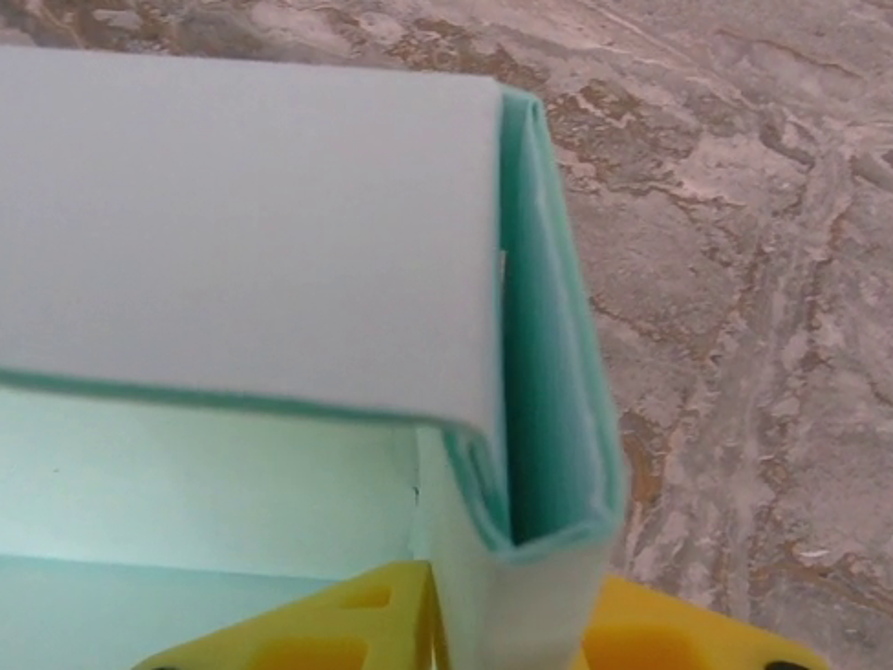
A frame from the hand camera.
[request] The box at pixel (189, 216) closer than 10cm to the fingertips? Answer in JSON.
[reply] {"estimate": true}
